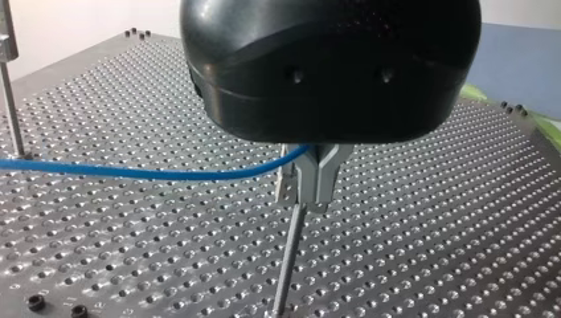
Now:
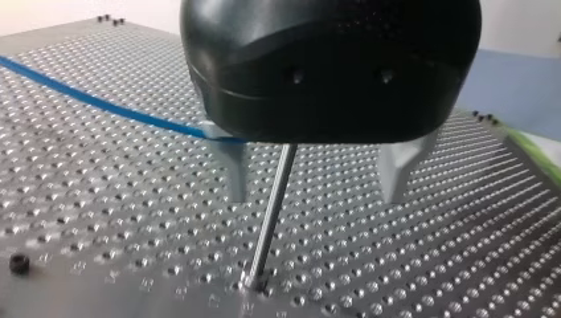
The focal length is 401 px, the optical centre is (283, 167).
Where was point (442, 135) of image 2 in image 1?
[467, 131]
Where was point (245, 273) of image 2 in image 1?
[268, 312]
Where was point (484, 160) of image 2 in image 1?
[506, 157]
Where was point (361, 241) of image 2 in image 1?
[377, 268]
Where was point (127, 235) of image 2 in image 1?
[165, 280]
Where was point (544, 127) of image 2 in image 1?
out of view
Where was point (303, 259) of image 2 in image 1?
[322, 292]
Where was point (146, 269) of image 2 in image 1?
[183, 315]
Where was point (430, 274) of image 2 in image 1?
[442, 299]
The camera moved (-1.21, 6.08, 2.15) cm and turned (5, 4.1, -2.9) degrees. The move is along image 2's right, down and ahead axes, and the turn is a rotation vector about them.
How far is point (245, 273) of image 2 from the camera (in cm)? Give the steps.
In image 1: (268, 312)
Lens distortion: small
Corrected for the turn = (268, 312) rotated by (-5, -4.1, 2.9) degrees = (229, 352)
Disparity in y = 352 - 273 = 79 px
Pixels from centre = 352 - 167 = 185 px
Depth = (focal length * move down - pixels from centre * move ahead) / disparity = (401 * 6.08 - 185 * 2.15) / 79 = (2438.08 - 397.75) / 79 = 2040.33 / 79 = 25.8 cm
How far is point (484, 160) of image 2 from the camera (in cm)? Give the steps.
In image 1: (506, 157)
Lens distortion: small
Corrected for the turn = (506, 157) rotated by (-5, -4.1, 2.9) degrees = (470, 202)
Disparity in y = 202 - 160 = 42 px
Pixels from centre = 202 - 167 = 35 px
Depth = (focal length * move down - pixels from centre * move ahead) / disparity = (401 * 6.08 - 35 * 2.15) / 42 = (2438.08 - 75.25) / 42 = 2362.83 / 42 = 56.3 cm
